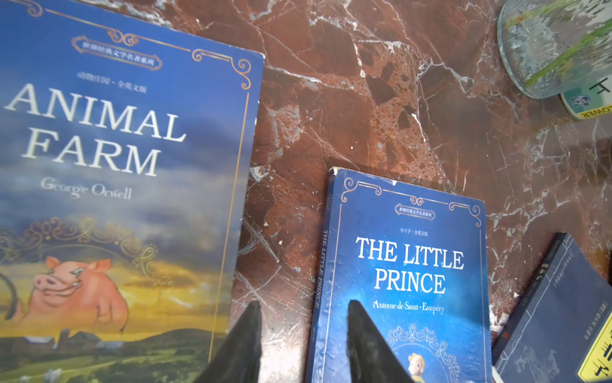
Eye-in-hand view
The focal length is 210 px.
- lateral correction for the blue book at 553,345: right
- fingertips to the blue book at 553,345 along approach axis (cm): 6.9
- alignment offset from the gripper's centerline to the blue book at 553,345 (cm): 26.2 to the right and 15.0 down
